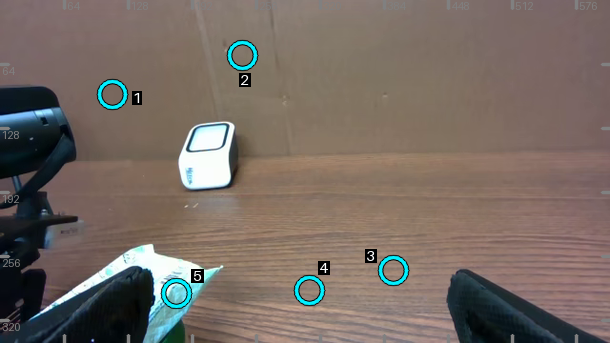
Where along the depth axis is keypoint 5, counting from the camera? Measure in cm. 20.7
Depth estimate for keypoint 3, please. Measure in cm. 33.7
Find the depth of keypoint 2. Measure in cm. 58.5
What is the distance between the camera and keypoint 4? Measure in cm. 32.4
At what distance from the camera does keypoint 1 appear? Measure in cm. 68.6
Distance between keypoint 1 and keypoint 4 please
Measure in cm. 63.8
